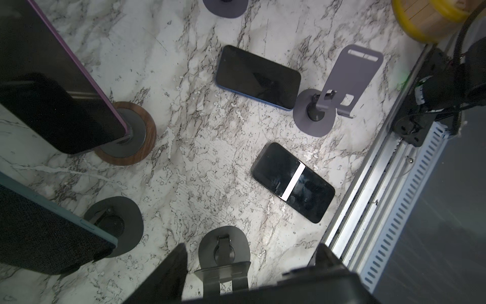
Prompt: Which is farther from the spot the photo was taken from, the dark round stand at pixel (115, 214) or the grey phone stand at pixel (358, 63)? Format: JSON
Response: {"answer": "dark round stand"}

Prompt: At what distance from the camera does the blue-edged phone at pixel (248, 75) appear in cm? Format: JSON
Response: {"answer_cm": 29}

Prompt: Grasp planning: width of the blue-edged phone at pixel (248, 75) in cm? Format: JSON
Response: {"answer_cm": 7}

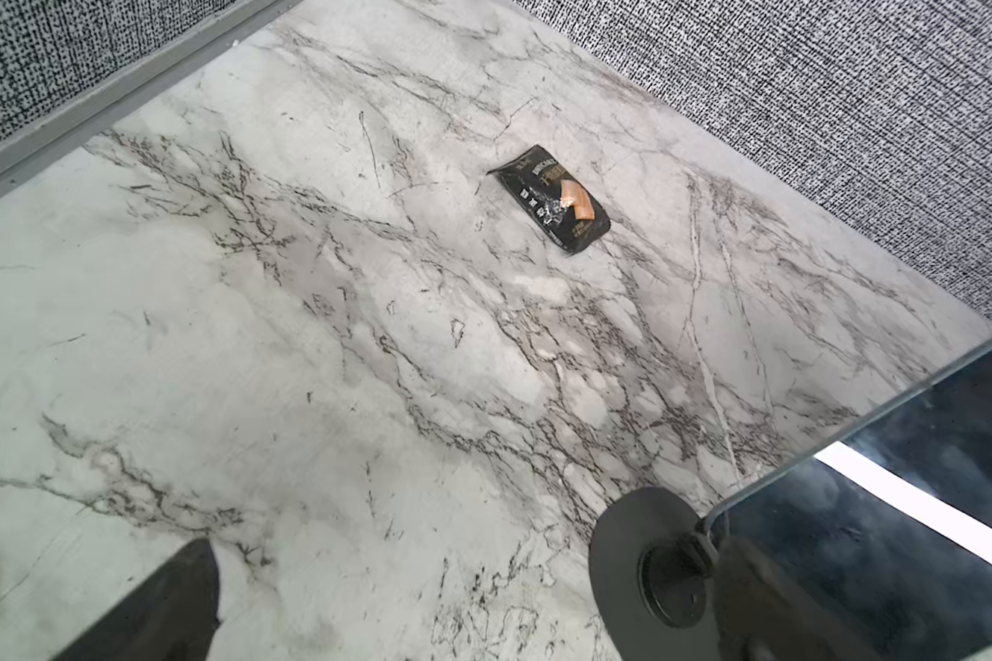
Prompt: Which is farther from the spot the photo was taken from, the dark round stand at pixel (648, 562) or the black snack packet? Format: JSON
Response: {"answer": "black snack packet"}

Prompt: Grasp planning: width of the black snack packet in cm? Format: JSON
Response: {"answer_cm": 4}

